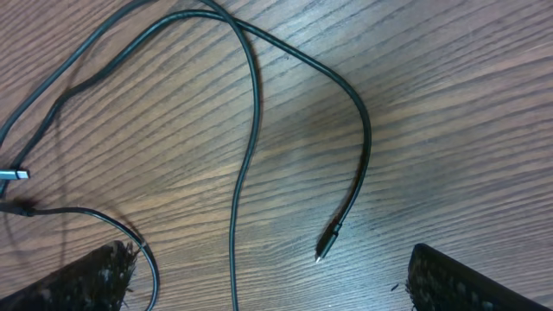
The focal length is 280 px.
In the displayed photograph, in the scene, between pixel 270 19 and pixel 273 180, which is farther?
pixel 273 180

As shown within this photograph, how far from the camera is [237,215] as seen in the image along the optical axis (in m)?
0.224

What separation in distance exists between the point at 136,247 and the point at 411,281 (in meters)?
0.239

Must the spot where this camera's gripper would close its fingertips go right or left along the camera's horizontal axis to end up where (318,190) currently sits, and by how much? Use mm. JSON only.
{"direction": "right", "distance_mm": 33}

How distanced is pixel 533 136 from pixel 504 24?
0.228ft

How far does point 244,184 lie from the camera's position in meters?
0.215

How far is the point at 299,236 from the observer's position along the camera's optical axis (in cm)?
21.8

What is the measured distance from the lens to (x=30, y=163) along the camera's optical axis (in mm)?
252

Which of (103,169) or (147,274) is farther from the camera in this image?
(147,274)

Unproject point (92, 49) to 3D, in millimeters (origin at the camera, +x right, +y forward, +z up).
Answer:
(-136, 208, 79)

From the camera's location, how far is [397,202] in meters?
0.196

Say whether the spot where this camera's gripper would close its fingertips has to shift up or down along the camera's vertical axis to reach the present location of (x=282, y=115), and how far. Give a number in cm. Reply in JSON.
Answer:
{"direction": "up", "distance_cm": 6.2}

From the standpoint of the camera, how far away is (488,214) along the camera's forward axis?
0.186m

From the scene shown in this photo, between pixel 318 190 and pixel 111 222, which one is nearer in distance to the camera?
pixel 318 190

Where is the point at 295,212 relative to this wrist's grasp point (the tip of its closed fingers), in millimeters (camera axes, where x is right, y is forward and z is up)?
(17, 119, -10)

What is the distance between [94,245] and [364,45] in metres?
0.290

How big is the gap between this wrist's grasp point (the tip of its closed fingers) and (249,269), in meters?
0.157

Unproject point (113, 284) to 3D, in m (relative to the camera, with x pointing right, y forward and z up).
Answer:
(-0.048, 0.084, -0.039)

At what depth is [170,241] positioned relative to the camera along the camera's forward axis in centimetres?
24.5

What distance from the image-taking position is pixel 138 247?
254 mm

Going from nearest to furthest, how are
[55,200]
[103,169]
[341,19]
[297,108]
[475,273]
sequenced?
[475,273] < [341,19] < [297,108] < [103,169] < [55,200]

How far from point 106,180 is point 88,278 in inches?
7.61

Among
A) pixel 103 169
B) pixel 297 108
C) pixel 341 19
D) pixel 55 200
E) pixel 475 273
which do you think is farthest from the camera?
pixel 55 200

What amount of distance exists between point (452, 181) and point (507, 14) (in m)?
0.101

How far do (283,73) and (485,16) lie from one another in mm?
119

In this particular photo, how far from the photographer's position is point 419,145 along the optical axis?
0.598 ft

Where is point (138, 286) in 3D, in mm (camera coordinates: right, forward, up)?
(-131, 268, -128)
